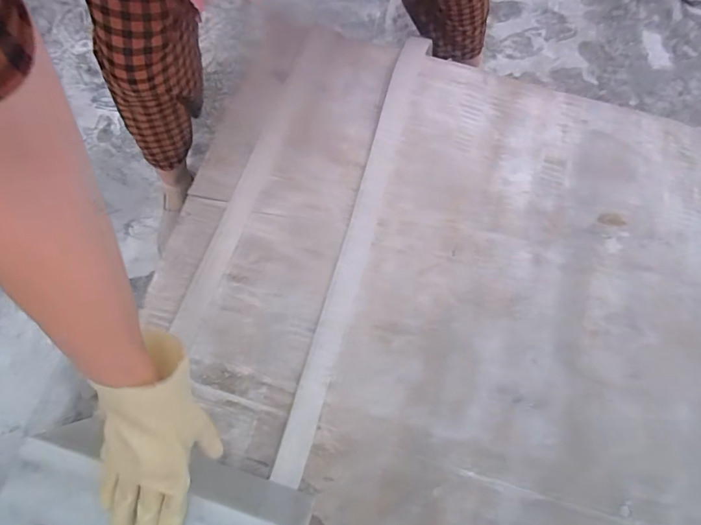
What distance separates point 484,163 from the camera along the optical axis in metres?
0.640

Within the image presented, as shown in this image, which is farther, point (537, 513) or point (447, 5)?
point (447, 5)

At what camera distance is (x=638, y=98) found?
0.993 m

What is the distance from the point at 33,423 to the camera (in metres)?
0.732

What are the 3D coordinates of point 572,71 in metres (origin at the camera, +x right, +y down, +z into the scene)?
(0.535, -0.462, 1.002)

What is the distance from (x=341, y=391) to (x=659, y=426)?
0.414 meters

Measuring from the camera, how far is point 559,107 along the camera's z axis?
0.656 metres

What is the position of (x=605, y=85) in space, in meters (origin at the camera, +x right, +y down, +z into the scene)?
(0.601, -0.418, 0.979)

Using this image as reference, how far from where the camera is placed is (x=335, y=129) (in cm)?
64.7

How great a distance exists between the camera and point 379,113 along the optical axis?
644 millimetres

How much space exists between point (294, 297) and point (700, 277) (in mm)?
578

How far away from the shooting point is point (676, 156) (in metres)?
0.641

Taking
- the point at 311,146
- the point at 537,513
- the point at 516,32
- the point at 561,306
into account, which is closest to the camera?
the point at 537,513

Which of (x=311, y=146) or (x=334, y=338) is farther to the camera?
(x=311, y=146)

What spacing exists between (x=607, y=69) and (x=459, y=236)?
2.473 feet

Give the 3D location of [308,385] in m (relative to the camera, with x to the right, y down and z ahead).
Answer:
(-0.054, 0.160, 0.539)

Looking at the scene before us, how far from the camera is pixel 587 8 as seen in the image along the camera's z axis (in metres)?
1.046

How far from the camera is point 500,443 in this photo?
523 mm

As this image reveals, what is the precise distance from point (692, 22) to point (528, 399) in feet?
3.762

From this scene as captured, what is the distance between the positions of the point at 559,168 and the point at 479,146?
123mm

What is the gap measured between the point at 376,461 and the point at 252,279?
0.288 m

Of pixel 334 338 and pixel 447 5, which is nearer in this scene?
pixel 334 338

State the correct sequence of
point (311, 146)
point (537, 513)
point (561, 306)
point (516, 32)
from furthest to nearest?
point (516, 32)
point (311, 146)
point (561, 306)
point (537, 513)
